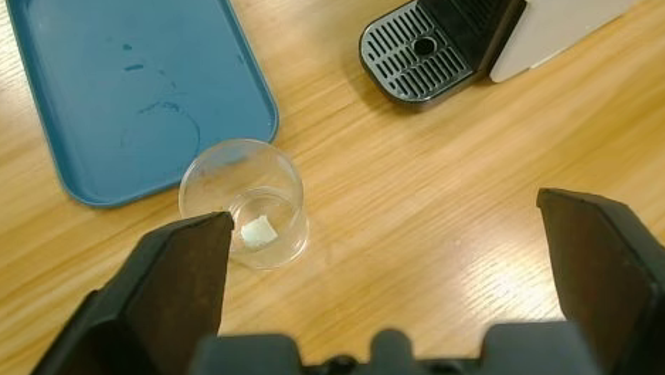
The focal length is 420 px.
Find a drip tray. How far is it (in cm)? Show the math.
Location: (409, 54)
Edge pixels: (381, 18), (439, 96)
Size in the image = sqrt((439 - 381)^2 + (96 - 18)^2) = 97 px
Actual size: about 8.4 cm
Distance = focal length * actual size / size in the image = 420 * 8.4 / 97 = 36.4 cm
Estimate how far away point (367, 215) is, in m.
0.344
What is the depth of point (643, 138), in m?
0.383
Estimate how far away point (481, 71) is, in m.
0.359
